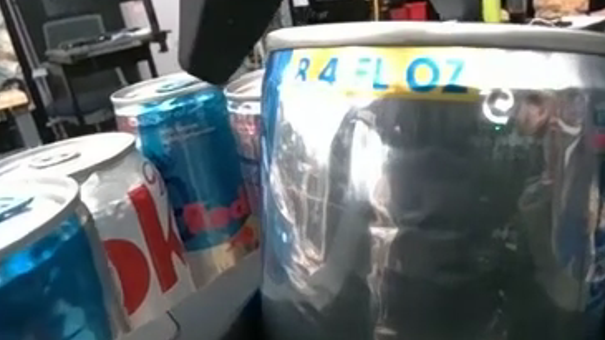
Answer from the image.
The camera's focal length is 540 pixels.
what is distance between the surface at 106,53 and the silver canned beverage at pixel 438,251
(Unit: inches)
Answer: About 136.9 in
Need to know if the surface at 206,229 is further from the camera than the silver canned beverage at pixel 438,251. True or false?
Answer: True
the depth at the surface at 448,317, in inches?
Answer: About 2.7 in
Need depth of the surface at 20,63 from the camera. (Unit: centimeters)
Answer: About 325.1 cm
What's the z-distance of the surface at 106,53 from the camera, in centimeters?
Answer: About 327.0 cm
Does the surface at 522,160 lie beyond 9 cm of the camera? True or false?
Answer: False
